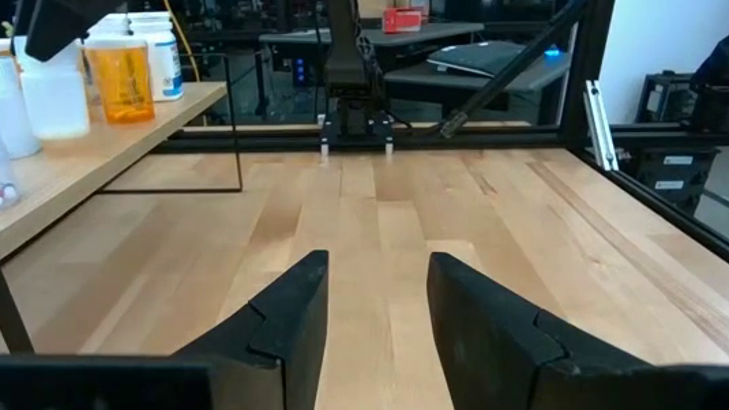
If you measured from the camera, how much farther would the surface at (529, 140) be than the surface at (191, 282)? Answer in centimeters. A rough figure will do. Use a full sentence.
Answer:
The depth of the surface at (529, 140) minus the depth of the surface at (191, 282) comes out to 34 centimeters.
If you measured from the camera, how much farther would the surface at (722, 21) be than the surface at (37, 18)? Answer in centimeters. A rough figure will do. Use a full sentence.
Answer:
The depth of the surface at (722, 21) minus the depth of the surface at (37, 18) comes out to 216 centimeters.
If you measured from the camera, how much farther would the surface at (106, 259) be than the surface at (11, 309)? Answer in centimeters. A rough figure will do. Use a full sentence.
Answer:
The depth of the surface at (106, 259) minus the depth of the surface at (11, 309) comes out to 25 centimeters.
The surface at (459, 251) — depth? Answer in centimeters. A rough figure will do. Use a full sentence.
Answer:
In this image, the depth of the surface at (459, 251) is roughly 45 centimeters.
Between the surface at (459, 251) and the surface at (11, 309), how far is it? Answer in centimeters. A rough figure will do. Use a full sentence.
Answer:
The direct distance between the surface at (11, 309) and the surface at (459, 251) works out to 36 centimeters.
